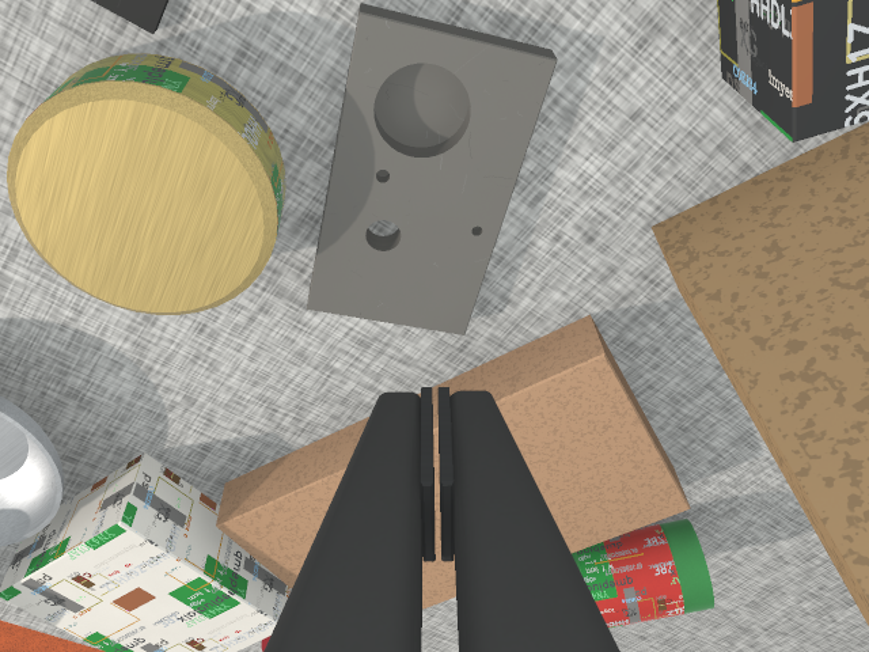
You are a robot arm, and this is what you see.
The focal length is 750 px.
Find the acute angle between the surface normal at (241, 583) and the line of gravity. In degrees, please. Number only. 90
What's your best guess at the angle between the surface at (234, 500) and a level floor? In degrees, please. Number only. 90
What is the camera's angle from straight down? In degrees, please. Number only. 37
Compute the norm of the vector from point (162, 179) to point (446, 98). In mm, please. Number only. 98
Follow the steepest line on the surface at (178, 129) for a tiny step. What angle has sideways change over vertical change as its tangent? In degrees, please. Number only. 90
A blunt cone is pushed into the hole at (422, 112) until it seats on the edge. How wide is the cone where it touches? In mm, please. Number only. 33
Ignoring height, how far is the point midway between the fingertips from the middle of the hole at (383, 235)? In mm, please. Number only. 50
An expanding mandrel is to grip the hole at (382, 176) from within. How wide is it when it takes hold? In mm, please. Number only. 5
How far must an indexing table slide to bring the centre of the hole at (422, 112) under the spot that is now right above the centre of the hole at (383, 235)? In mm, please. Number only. 49
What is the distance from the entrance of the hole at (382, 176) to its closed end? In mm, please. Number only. 5
